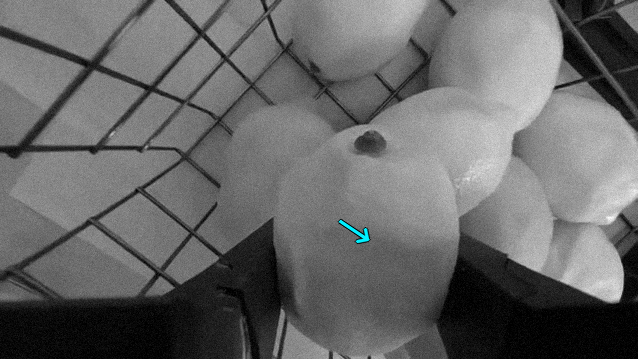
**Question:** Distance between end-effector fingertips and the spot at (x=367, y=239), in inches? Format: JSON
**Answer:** {"result_in": 1.4}

